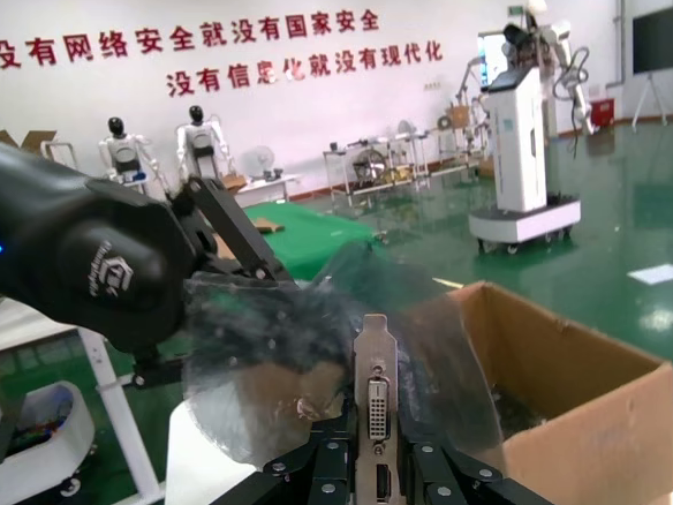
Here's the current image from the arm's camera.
From the camera, how far is point <663, 502>? (Unit: m)
The depth is 0.35 m.
Need depth of point <20, 371> from the camera. (Unit: m)
Point <20, 371> sits about 2.70 m away.
Estimate how far from the lens point <393, 205> is. (Unit: m)
I'd say 5.16 m.
How far does point <249, 39> lie from the point of view of this shot? (Unit: m)
5.33 m or so.
Could you figure out which of point <110, 132> and point <97, 484> is farther away?
The more distant is point <110, 132>.
Tell me how far into the scene point <527, 51> sits, measured from the camera. (Unit: m)
The depth is 2.92 m.
